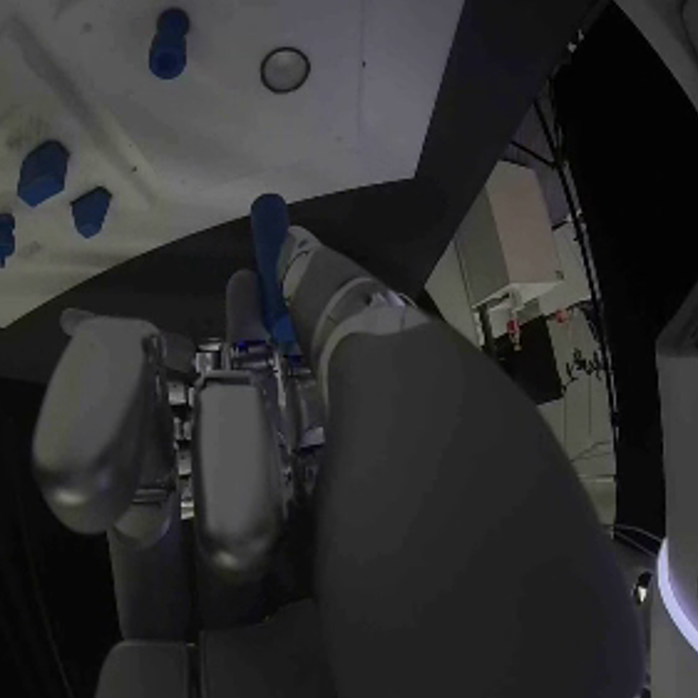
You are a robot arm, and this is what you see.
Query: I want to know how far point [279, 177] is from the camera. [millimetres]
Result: 204 millimetres.
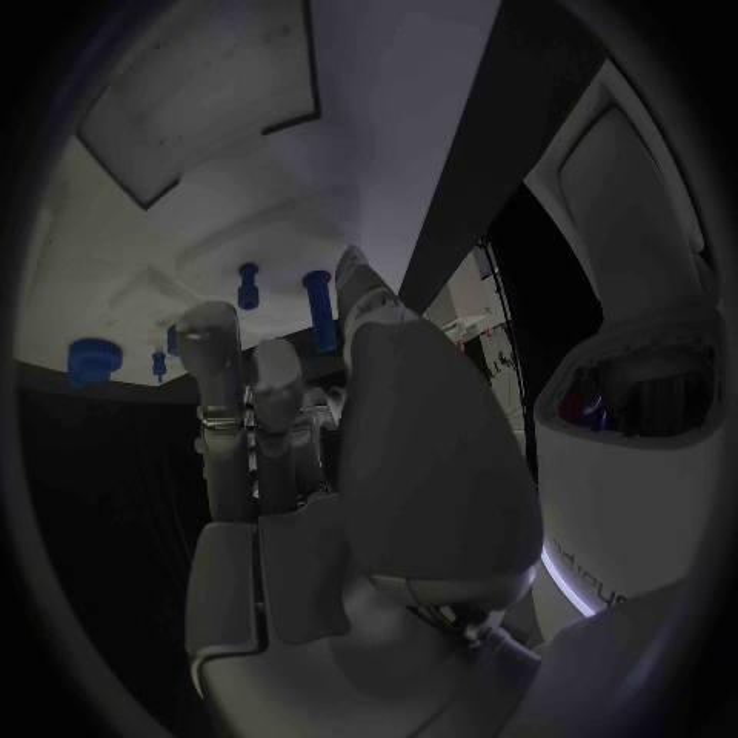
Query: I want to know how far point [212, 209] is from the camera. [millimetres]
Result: 72 millimetres.
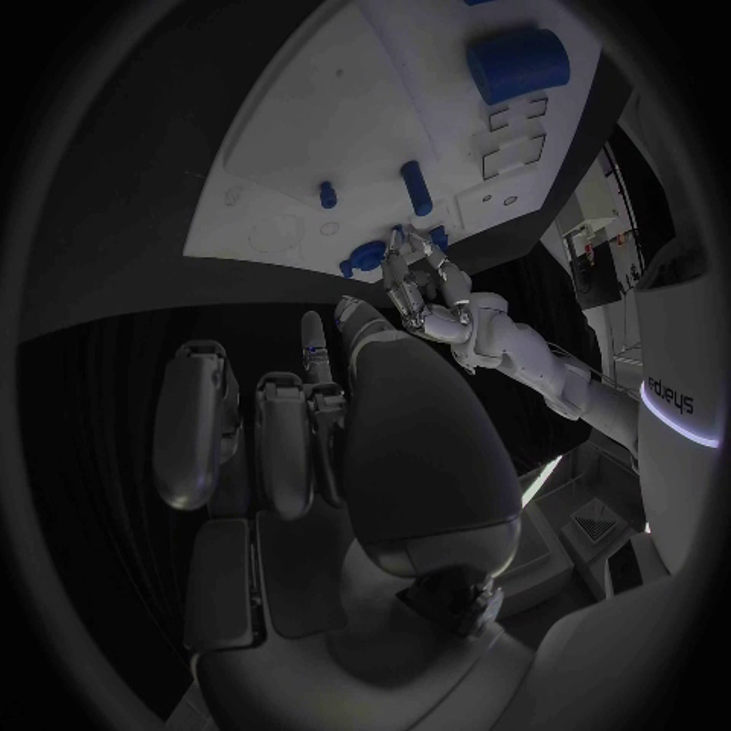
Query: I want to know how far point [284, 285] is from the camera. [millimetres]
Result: 325 millimetres.
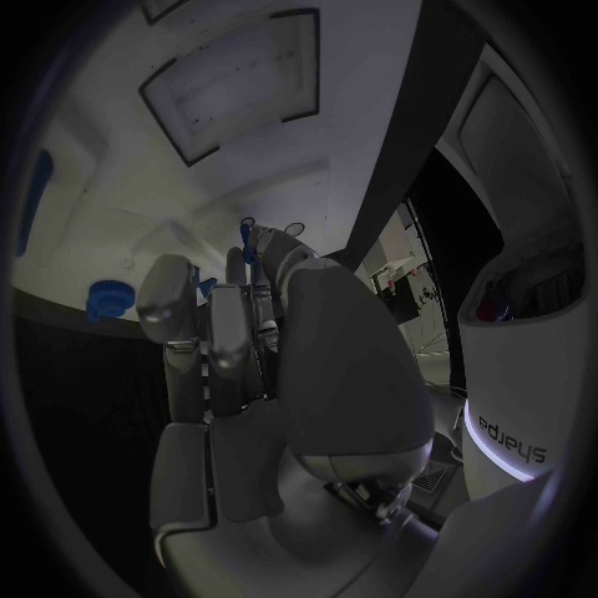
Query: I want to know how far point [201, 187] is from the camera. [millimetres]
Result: 94 millimetres.
